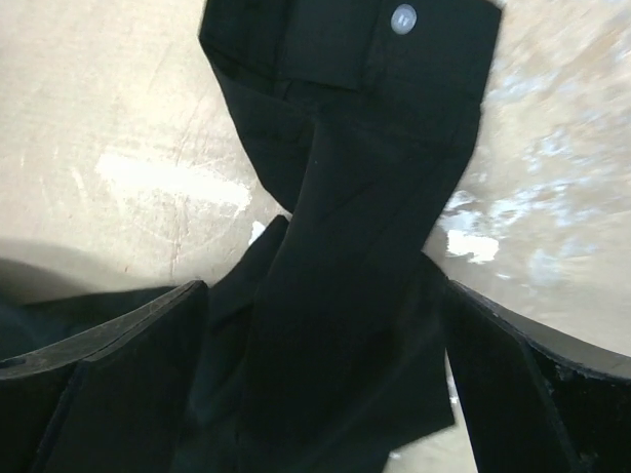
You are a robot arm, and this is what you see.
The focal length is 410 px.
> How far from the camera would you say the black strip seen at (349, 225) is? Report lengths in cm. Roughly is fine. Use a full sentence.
The range from the camera to the black strip seen at (349, 225) is 20cm.
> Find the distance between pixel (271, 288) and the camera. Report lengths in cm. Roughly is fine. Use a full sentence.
In camera coordinates, pixel (271, 288) has a depth of 20cm.
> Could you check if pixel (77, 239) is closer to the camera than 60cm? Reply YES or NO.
YES
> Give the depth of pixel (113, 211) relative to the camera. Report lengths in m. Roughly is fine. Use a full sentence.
From where the picture was taken, pixel (113, 211) is about 0.25m away.
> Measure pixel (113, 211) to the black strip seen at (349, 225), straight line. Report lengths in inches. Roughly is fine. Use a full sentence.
The distance of pixel (113, 211) from the black strip seen at (349, 225) is about 6in.
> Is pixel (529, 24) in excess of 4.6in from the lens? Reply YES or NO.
YES
